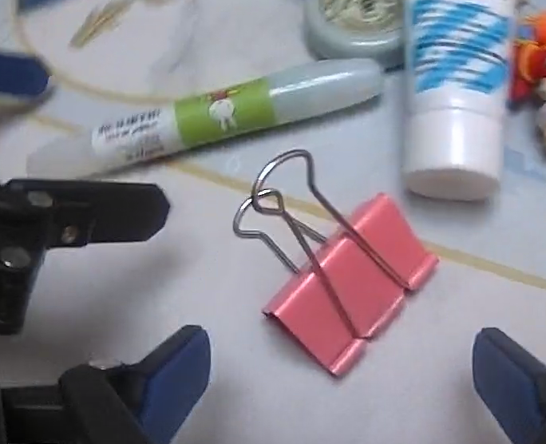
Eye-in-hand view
> how far away is the spot at (x=182, y=311) from the spot at (x=314, y=183)
(in meters)
0.065
> How far back from the lens is the spot at (x=116, y=188), in meters?
0.167
> How far are the spot at (x=449, y=128) and the spot at (x=259, y=286) from each other, in meters?
0.081
> how far is it the spot at (x=504, y=84) to the spot at (x=252, y=235)
(in meters)
0.101
> Looking at this photo, what's the depth of the spot at (x=259, y=286), in meters?
0.201
> What's the distance from my viewpoint to the spot at (x=182, y=311), in meters?
0.202
> Does the spot at (x=252, y=235) or the spot at (x=449, y=128) sit farther from the camera?
spot at (x=252, y=235)
> The spot at (x=314, y=183): more than 0.4 m from the lens or not? Reply YES or NO.
NO
